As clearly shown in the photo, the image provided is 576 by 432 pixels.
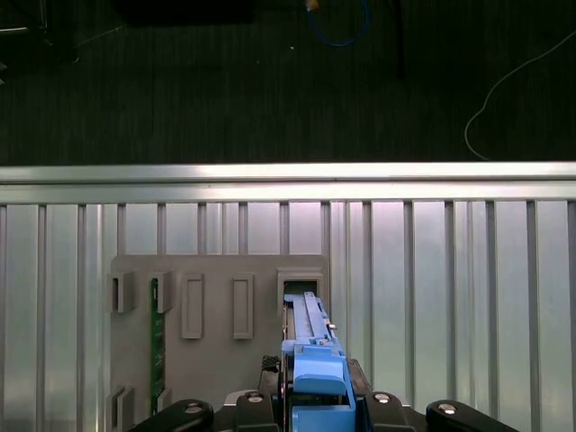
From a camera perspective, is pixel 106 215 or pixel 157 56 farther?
pixel 157 56

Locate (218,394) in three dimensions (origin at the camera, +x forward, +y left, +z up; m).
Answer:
(0.330, 0.065, -0.163)

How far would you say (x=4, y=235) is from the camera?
34.4 cm

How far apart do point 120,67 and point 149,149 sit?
29.5 centimetres

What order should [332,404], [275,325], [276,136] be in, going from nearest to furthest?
1. [332,404]
2. [275,325]
3. [276,136]

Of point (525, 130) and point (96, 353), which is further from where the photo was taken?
point (525, 130)

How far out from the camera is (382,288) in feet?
1.119

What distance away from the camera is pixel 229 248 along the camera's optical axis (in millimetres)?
342

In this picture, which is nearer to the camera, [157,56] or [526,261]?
[526,261]

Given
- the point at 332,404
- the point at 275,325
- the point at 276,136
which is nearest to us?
the point at 332,404

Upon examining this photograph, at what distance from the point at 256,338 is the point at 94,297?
16.2 centimetres

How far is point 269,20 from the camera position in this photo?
1159 millimetres

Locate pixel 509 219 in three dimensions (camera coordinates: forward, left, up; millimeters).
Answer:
(342, -214, 1)

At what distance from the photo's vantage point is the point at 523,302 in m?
0.339

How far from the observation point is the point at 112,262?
337 millimetres

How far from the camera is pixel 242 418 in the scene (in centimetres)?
9.5

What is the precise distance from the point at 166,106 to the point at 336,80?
0.556 m

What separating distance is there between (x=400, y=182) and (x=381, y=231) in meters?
0.052

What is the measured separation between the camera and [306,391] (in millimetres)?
116

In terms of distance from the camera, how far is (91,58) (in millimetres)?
1155

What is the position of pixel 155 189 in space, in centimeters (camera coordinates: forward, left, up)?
(34.5, 12.9, 3.0)

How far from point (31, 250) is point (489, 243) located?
1.457 feet

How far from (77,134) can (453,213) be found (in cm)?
119.5
